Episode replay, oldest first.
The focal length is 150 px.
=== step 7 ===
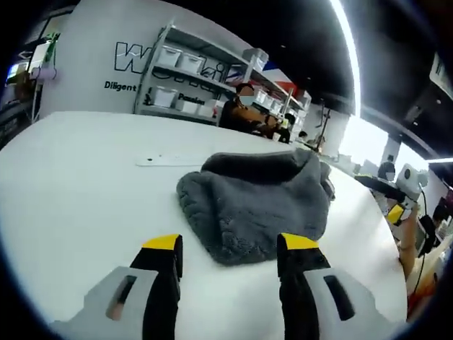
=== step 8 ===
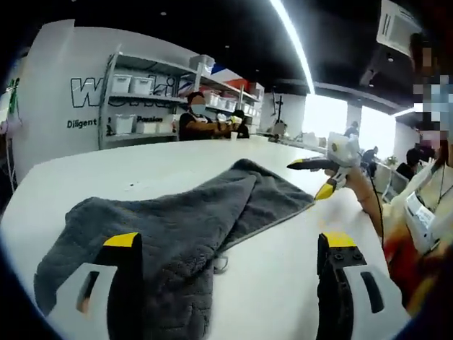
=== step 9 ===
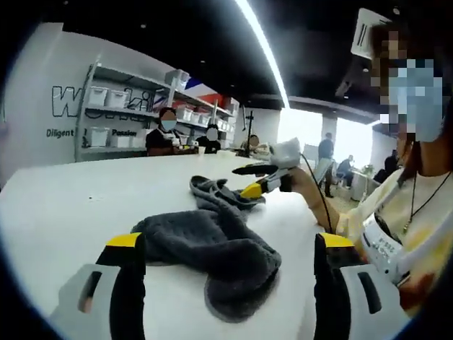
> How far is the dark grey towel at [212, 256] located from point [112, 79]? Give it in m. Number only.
2.815
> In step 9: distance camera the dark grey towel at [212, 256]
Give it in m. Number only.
0.174
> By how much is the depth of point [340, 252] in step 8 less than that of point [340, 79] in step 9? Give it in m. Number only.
2.430
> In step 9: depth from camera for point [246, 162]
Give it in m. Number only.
1.602
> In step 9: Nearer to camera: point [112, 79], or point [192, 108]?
point [112, 79]
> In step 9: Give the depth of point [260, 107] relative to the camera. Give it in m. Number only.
6.189
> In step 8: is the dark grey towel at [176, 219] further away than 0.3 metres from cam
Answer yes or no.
No
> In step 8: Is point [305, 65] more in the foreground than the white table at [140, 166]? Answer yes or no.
No
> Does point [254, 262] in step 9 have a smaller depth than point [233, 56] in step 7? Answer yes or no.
Yes
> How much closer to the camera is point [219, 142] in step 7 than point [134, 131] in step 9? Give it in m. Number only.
1.905
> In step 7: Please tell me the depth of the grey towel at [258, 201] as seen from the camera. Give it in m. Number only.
0.213
